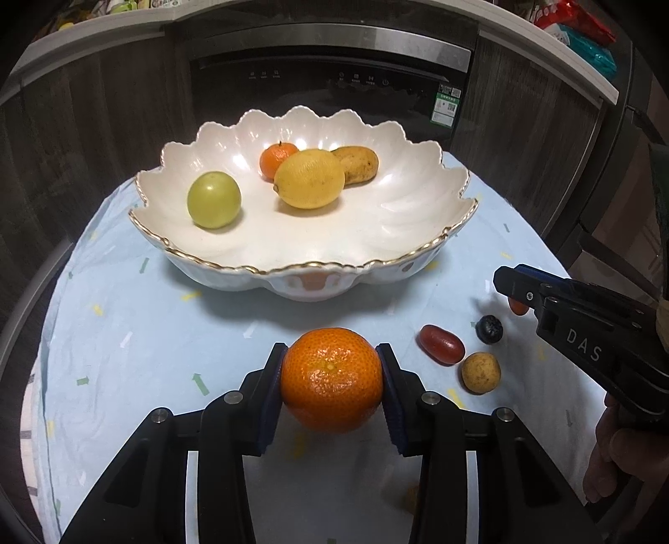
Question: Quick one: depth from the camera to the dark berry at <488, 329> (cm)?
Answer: ~15.7 centimetres

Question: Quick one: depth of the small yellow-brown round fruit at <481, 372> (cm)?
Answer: ~12.7 centimetres

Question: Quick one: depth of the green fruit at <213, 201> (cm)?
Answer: ~17.8 centimetres

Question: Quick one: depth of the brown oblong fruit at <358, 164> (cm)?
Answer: ~24.4 centimetres

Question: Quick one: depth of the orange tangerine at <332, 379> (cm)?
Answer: ~8.9 centimetres

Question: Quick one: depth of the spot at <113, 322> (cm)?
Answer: ~14.0 centimetres

